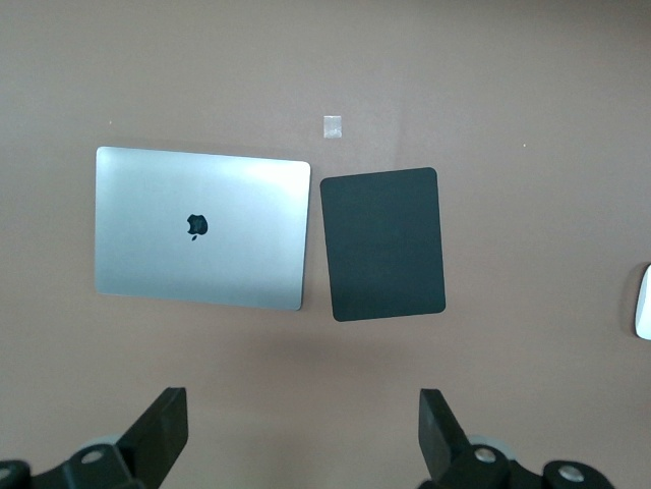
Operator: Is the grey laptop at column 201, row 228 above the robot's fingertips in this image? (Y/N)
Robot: Y.
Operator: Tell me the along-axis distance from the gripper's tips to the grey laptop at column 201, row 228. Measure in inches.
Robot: Roughly 15.7 inches.
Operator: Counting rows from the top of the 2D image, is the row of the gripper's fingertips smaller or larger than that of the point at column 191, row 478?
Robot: Smaller.
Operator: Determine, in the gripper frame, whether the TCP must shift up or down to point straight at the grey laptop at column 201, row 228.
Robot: Up.
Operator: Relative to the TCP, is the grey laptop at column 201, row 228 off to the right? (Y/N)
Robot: N.
